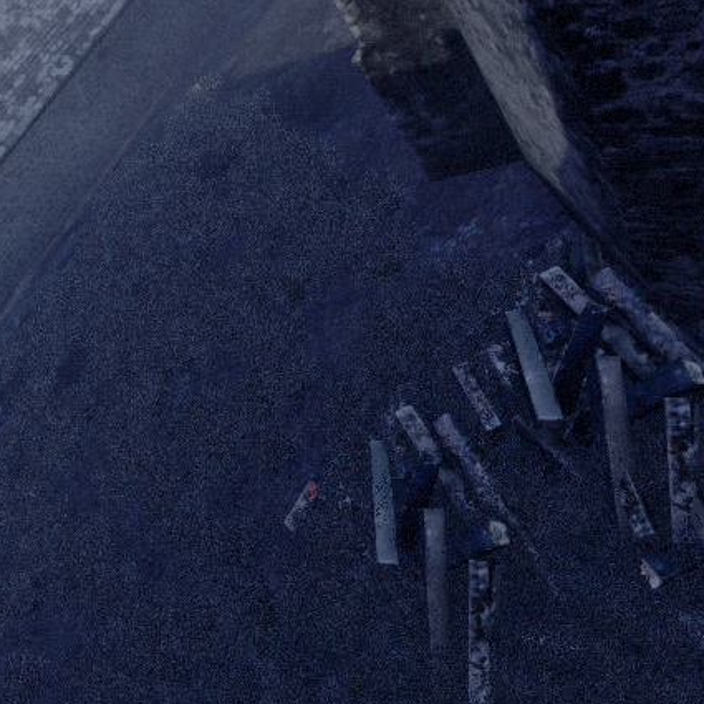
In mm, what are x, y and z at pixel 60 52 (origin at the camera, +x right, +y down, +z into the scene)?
(-10294, -10599, 16856)

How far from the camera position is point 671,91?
3084 millimetres

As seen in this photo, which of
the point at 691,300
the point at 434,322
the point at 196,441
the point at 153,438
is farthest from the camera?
the point at 153,438

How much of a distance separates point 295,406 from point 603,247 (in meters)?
4.05

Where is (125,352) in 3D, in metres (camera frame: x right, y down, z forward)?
(-4.37, 0.00, 9.70)

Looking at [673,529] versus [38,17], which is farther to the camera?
[38,17]

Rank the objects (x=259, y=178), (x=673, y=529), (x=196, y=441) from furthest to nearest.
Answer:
(x=259, y=178)
(x=196, y=441)
(x=673, y=529)

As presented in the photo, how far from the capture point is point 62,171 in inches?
692

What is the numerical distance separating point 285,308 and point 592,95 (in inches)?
210

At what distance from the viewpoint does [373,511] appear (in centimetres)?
533

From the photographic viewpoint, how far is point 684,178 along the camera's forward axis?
11.8 feet

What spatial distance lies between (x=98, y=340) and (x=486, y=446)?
876cm

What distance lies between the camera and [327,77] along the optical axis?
11728 millimetres

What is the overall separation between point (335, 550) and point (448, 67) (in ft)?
18.1

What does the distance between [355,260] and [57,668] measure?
6655 mm

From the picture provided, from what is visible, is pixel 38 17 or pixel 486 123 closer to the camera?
pixel 486 123

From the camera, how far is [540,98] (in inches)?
169

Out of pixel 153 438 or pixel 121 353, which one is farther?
pixel 121 353

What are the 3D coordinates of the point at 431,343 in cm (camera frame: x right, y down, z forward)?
(85, -11, 609)

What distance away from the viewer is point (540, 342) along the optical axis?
228 inches

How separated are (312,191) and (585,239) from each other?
4.88 meters

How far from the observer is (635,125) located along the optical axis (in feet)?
11.1

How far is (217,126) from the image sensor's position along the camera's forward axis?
13.2 metres
